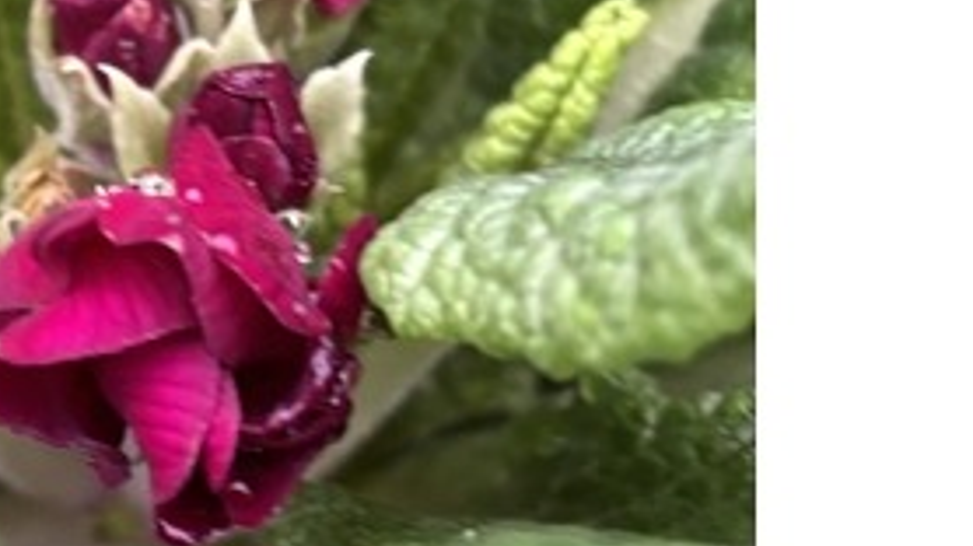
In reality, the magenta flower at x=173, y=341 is 3 centimetres wide.
